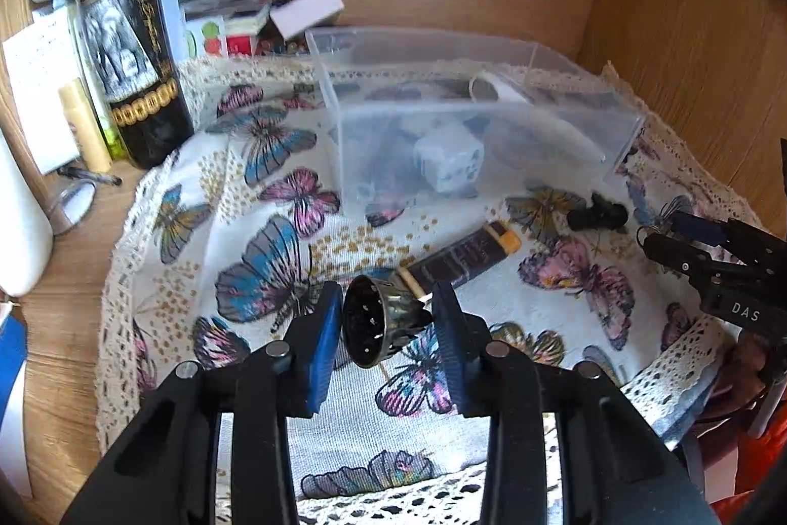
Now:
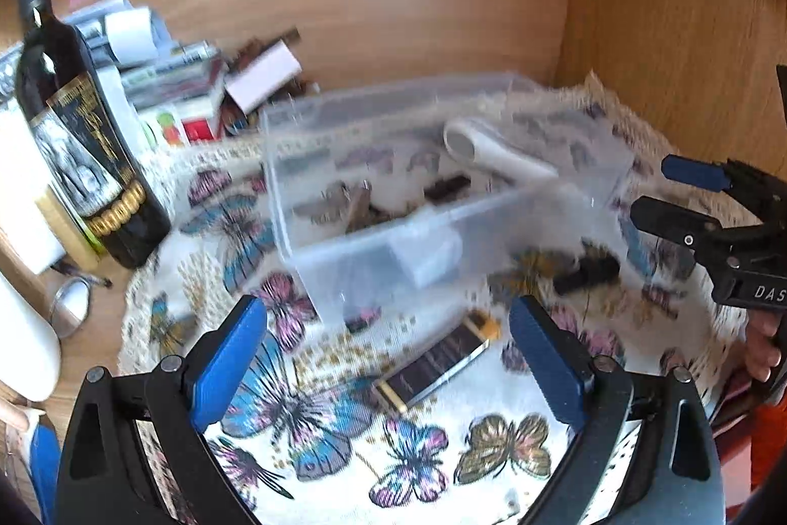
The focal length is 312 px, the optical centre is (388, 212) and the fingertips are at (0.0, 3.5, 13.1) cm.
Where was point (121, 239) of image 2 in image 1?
[144, 136]
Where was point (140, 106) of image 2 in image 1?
[189, 13]
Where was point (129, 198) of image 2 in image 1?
[163, 92]
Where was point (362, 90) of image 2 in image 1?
[399, 29]
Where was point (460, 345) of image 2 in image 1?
[481, 246]
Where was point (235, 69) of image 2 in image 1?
[280, 2]
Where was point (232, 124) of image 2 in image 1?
[271, 49]
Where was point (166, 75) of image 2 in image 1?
out of view
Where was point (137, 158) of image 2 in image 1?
[175, 62]
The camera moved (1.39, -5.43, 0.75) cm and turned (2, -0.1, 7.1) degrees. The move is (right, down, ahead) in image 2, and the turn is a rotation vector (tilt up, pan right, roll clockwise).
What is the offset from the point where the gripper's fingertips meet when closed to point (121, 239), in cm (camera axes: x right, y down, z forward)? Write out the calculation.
Match in image 1: (144, 136)
Lens distortion: too large to triangulate
Estimated depth ~ 18.0 cm
Right of the camera ~ -21.3 cm
Down from the camera ~ 2.2 cm
Offset = (right, down, depth) - fingertips = (-21.3, 2.2, 18.0) - (0.0, 3.5, 13.1) = (-21.3, -1.3, 4.9) cm
Between the fingers? no
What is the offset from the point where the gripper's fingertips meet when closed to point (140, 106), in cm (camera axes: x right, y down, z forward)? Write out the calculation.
Match in image 1: (189, 13)
Lens distortion: too large to triangulate
Estimated depth ~ 18.3 cm
Right of the camera ~ -20.3 cm
Down from the camera ~ -8.6 cm
Offset = (right, down, depth) - fingertips = (-20.3, -8.6, 18.3) - (0.0, 3.5, 13.1) = (-20.3, -12.1, 5.2) cm
Between the fingers? no
